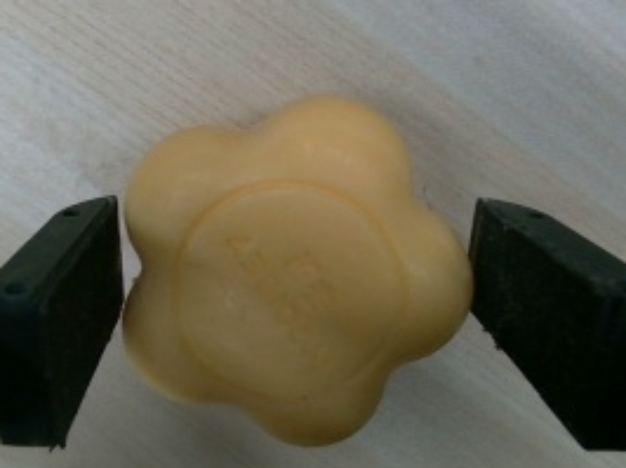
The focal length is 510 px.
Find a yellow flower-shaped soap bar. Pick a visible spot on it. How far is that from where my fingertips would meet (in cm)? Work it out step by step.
Where the fingertips would meet: pixel (289, 227), depth ≈ 11.2 cm
Yellow flower-shaped soap bar: pixel (292, 278), depth ≈ 7.7 cm
Ahead = object depth - fingertip depth = 7.7 - 11.2 = -3.5 cm
Right of the fingertips ≈ -0.2 cm
Down from the fingertips ≈ 0.6 cm
Total distance = √(ahead² + right² + down²) = √((-3.5)² + (-0.2)² + 0.6²) = 3.6 cm
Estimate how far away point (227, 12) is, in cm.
11.3
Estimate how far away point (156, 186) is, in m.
0.079
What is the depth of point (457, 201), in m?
0.119
